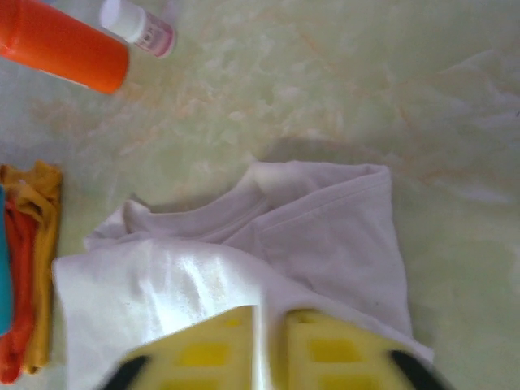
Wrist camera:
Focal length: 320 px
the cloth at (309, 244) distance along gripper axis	74 millimeters
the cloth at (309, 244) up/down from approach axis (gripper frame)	down: 23 millimeters
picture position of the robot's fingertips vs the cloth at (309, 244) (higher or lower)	lower
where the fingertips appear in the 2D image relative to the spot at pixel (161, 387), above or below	above
